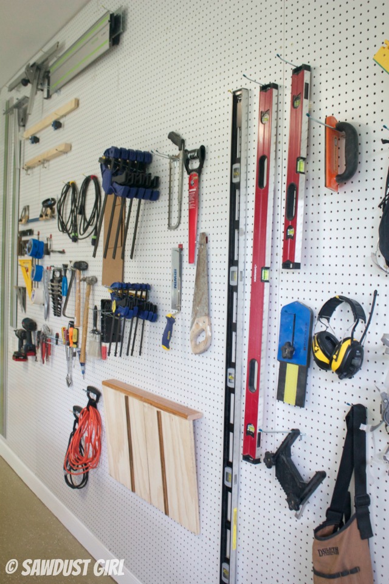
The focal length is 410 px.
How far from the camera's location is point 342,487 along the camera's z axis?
118 centimetres

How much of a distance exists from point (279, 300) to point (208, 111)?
2.85 feet

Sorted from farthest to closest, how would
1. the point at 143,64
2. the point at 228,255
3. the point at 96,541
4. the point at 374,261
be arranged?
1. the point at 96,541
2. the point at 143,64
3. the point at 228,255
4. the point at 374,261

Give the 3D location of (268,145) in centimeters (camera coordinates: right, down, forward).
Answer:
(25, -51, 142)

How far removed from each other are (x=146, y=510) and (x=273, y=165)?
175 centimetres

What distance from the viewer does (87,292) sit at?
99.1 inches

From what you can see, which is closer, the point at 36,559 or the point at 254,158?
the point at 254,158

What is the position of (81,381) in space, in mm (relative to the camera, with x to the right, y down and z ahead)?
(-739, 584, 2688)

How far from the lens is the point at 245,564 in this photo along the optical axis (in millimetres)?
1548

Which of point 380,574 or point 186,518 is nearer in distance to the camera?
point 380,574

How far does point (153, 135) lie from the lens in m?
2.04

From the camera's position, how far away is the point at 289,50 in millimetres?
1389

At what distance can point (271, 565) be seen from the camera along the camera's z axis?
144cm

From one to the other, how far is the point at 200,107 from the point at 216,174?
1.07 ft

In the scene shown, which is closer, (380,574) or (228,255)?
(380,574)

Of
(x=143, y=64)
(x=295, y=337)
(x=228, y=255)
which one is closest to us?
(x=295, y=337)

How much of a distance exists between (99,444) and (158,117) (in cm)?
186

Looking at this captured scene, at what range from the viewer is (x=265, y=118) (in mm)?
1426

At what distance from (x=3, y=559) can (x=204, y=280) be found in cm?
225

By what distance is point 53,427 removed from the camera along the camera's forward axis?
3037mm

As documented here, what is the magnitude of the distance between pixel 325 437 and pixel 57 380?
2215 millimetres

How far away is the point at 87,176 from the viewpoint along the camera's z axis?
257 cm

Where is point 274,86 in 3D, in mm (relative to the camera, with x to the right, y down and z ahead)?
(275, -705, 1417)
